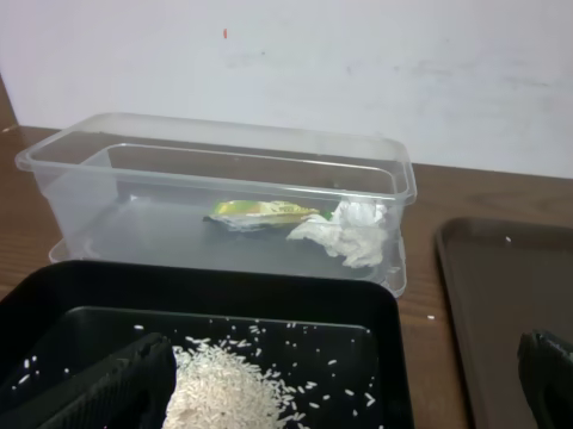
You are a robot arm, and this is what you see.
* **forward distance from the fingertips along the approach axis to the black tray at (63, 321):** 0.159 m.
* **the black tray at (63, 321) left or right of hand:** Left.
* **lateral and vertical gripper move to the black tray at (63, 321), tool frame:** Left by 0.217 m / down by 0.132 m.
